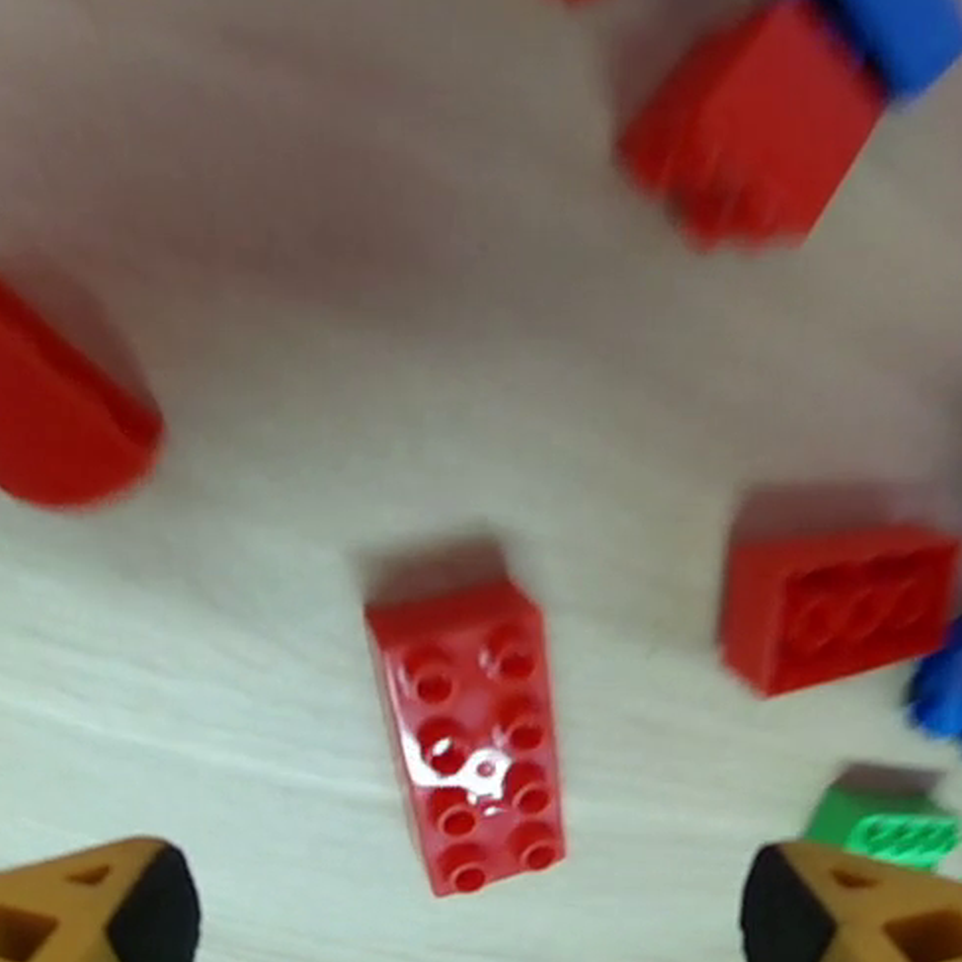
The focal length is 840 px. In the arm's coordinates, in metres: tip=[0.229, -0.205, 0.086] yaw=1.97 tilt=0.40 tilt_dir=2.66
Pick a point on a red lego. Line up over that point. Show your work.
Red lego: pixel (465, 666)
Spot straight below the gripper: (348, 638)
Offset right in the image ≈ 0.018 m
Offset up in the image ≈ 0.000 m
Image right, in the arm's axes = (cos(yaw), sin(yaw)) = (cos(1.97), sin(1.97)) = (-0.389, 0.921)
Image up, in the arm's axes = (-sin(yaw), cos(yaw)) = (-0.921, -0.389)
Move = offset right * image right + offset up * image up = 0.018 * (-0.389, 0.921) + 0.000 * (-0.921, -0.389) = (-0.007, 0.017) m
New position = tip + move = (0.229, -0.205) + (-0.007, 0.017) = (0.222, -0.188) m
Distance to move = sqrt((-0.007)^2 + 0.017^2) = 0.018 m
Already lined up (within 0.02 m)? 0.018 < 0.02, so yes
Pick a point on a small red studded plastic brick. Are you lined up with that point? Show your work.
Small red studded plastic brick: pixel (749, 137)
Spot straight below the gripper: (348, 638)
Offset right in the image ≈ 0.066 m
Offset up in the image ≈ 0.097 m
Image right, in the arm's axes = (cos(yaw), sin(yaw)) = (cos(1.97), sin(1.97)) = (-0.389, 0.921)
Image up, in the arm's axes = (-sin(yaw), cos(yaw)) = (-0.921, -0.389)
Move = offset right * image right + offset up * image up = 0.066 * (-0.389, 0.921) + 0.097 * (-0.921, -0.389) = (-0.115, 0.023) m
New position = tip + move = (0.229, -0.205) + (-0.115, 0.023) = (0.114, -0.182) m
Distance to move = sqrt((-0.115)^2 + 0.023^2) = 0.117 m
Lined up (within 0.02 m)? 0.117 >= 0.02, so no
